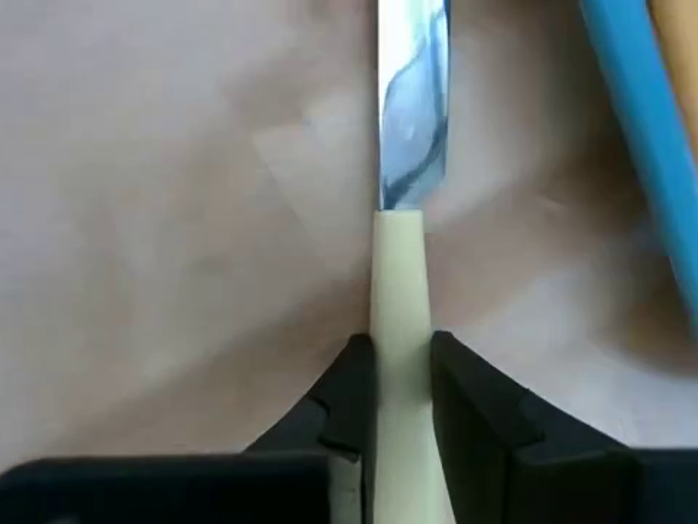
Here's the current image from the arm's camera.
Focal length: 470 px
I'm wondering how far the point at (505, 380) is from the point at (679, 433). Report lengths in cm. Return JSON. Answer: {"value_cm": 8.6}
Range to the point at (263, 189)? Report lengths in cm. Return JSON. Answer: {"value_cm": 9.9}
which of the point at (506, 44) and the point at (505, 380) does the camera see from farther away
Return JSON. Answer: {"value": "point at (506, 44)"}
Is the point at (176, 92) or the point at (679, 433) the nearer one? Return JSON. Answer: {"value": "point at (176, 92)"}
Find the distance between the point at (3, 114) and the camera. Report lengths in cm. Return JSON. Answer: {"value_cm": 8.9}
